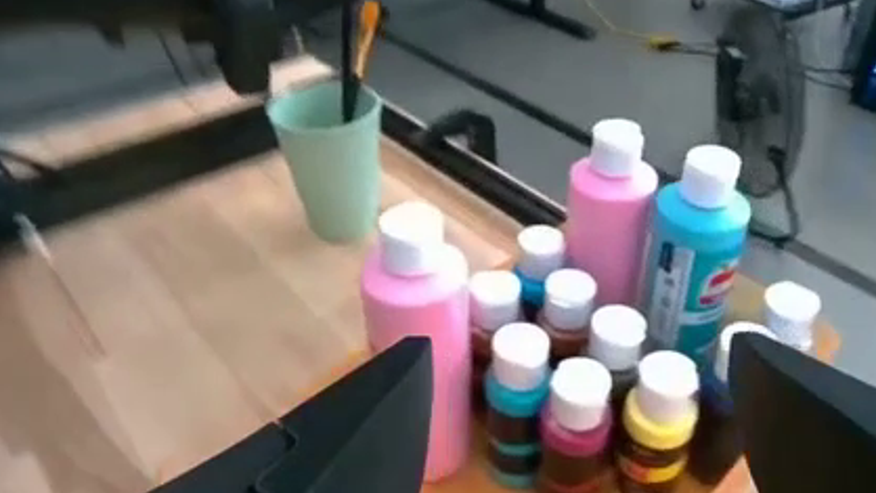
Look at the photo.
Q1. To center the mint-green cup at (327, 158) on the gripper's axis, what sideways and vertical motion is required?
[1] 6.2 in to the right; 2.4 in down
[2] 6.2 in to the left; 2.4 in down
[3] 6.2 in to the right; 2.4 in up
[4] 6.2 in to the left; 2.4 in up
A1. [2]

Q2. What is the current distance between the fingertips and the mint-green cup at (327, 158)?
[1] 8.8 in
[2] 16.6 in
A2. [2]

